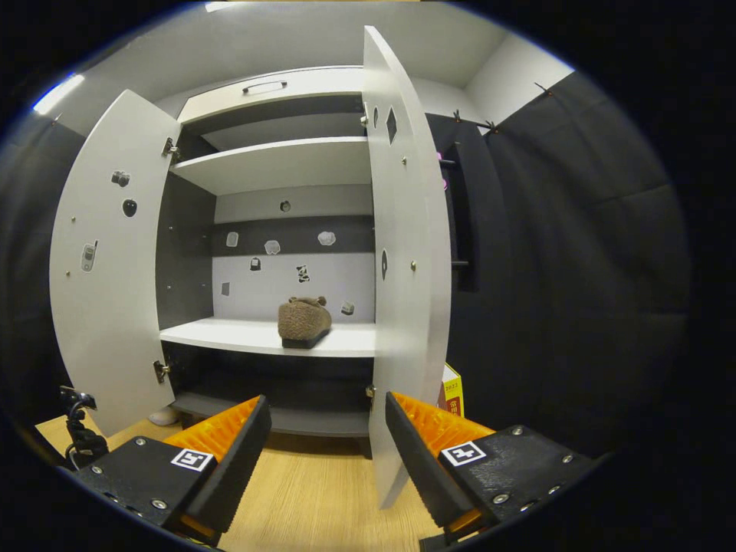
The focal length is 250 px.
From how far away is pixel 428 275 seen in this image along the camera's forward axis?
0.155m

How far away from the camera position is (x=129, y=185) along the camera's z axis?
268mm

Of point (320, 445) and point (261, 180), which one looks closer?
point (320, 445)

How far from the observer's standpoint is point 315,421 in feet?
1.352

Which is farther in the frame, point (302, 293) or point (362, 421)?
point (302, 293)

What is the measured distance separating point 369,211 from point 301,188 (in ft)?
0.734

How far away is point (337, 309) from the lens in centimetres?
69.7

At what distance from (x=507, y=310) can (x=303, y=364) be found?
2.581ft

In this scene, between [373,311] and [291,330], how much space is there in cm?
35.4

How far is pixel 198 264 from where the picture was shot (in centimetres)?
57.8

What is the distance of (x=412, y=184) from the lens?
17.7 cm

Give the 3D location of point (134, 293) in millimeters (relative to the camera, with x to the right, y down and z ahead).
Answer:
(-454, 36, 314)

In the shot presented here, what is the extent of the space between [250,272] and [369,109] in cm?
59.6

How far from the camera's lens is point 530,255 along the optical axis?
31.75 inches

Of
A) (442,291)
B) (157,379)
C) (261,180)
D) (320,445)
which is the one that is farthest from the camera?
(261,180)

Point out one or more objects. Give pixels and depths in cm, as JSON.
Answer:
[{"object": "cabinet", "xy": [284, 165], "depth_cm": 52.3}]

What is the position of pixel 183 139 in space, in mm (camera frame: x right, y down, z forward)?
(-459, -426, 407)

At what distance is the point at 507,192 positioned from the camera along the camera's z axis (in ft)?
2.840
